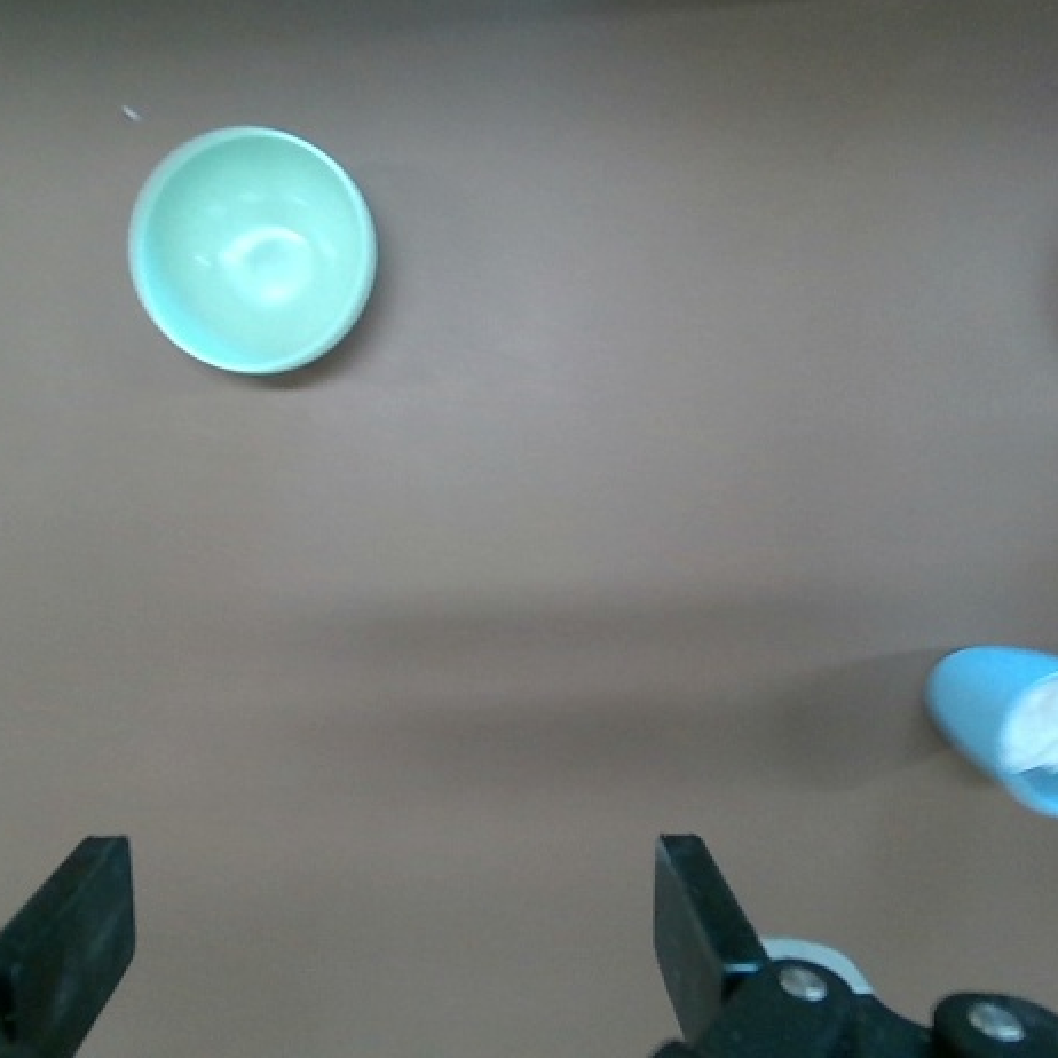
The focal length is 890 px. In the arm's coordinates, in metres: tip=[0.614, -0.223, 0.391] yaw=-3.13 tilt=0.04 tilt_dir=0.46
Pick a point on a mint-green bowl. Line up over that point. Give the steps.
Mint-green bowl: at (253, 243)
Going straight down, the gripper lands at: (460, 549)
Error right in the picture ~ -0.123 m
Error up in the picture ~ 0.189 m
Picture right, in the arm's axes = (cos(yaw), sin(yaw)) = (cos(-3.13), sin(-3.13)) = (-1.000, -0.012)
Picture up, in the arm's axes = (-sin(yaw), cos(yaw)) = (0.012, -1.000)
Move = error right * picture right + error up * picture up = -0.123 * (-1.000, -0.012) + 0.189 * (0.012, -1.000) = (0.125, -0.188) m
New position = tip + move = (0.614, -0.223) + (0.125, -0.188) = (0.739, -0.411) m
Length of the move = sqrt(0.125**2 + (-0.188)**2) = 0.226 m
Lined up before moving (within 0.02 m)? 0.226 >= 0.02, so no
